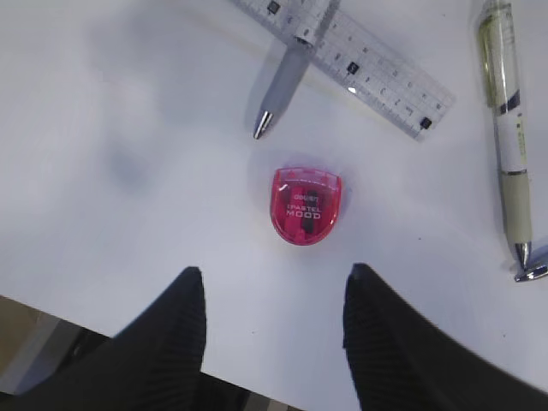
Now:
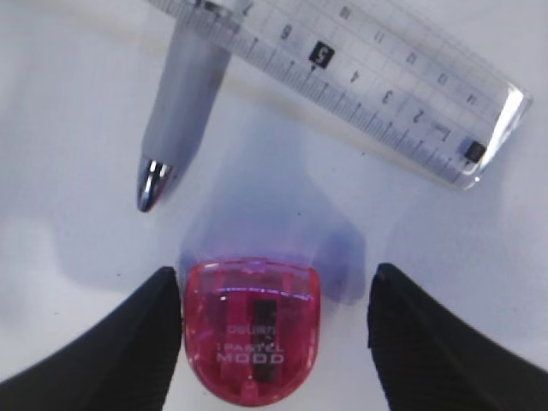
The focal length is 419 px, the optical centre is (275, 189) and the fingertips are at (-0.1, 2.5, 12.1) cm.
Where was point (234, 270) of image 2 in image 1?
[297, 171]
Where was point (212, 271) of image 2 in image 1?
[286, 171]
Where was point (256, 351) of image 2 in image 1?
[306, 210]
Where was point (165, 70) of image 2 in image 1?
[278, 69]
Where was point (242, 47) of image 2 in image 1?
[317, 61]
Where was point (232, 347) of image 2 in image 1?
[295, 207]
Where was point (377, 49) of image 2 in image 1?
[379, 67]
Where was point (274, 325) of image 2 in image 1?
[317, 199]
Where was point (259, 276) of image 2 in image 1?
[310, 175]
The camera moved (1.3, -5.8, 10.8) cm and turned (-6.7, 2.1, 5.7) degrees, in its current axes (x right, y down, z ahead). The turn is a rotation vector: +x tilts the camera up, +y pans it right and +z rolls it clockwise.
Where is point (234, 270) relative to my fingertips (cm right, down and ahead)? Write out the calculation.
Same point in image 1: (297, 171)
Lens distortion: small
Corrected for the turn = (297, 171) rotated by (6.7, -2.1, -5.7) degrees = (277, 120)
Disparity in y = 120 − 270 = -150 px
Pixels from centre = 120 − 189 = -69 px
Depth = (focal length × move down − pixels from centre × move ahead) ÷ disparity = (419 × (-5.8) − (-69) × 10.8) ÷ (-150) = (-2430.2 − (-745.2)) ÷ (-150) = -1685 ÷ (-150) = 11.2 cm
Right of the camera = (x − centre x) × depth ÷ focal length = (234 − 275) × 11.2 ÷ 419 = -1.1 cm
Down from the camera = (y − centre y) × depth ÷ focal length = (270 − 189) × 11.2 ÷ 419 = 2.2 cm
From the fingertips = (right, down, depth) − fingertips = (-1.1, 2.2, 11.2) − (-0.1, 2.5, 12.1) = (-1.0, -0.3, -0.9) cm
Is that point where the fingertips would close? yes
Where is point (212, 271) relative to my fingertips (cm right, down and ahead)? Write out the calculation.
Same point in image 1: (286, 171)
Lens distortion: small
Corrected for the turn = (286, 171) rotated by (6.7, -2.1, -5.7) degrees = (266, 121)
Disparity in y = 121 − 271 = -150 px
Pixels from centre = 121 − 189 = -68 px
Depth = (focal length × move down − pixels from centre × move ahead) ÷ disparity = (419 × (-5.8) − (-68) × 10.8) ÷ (-150) = (-2430.2 − (-734.4)) ÷ (-150) = -1695.8 ÷ (-150) = 11.3 cm
Right of the camera = (x − centre x) × depth ÷ focal length = (212 − 275) × 11.3 ÷ 419 = -1.7 cm
Down from the camera = (y − centre y) × depth ÷ focal length = (271 − 189) × 11.3 ÷ 419 = 2.2 cm
From the fingertips = (right, down, depth) − fingertips = (-1.7, 2.2, 11.3) − (-0.1, 2.5, 12.1) = (-1.6, -0.3, -0.8) cm
Is that point where the fingertips would close? yes
